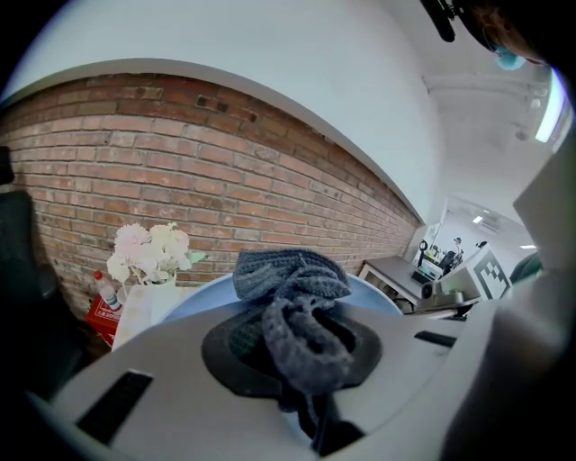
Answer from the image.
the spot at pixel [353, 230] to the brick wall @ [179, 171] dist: 1.083 m
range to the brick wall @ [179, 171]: 0.390 m
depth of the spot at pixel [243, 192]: 0.527 m
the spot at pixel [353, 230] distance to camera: 0.976 m
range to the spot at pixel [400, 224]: 1.492 m
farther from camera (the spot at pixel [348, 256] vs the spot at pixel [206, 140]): the spot at pixel [348, 256]
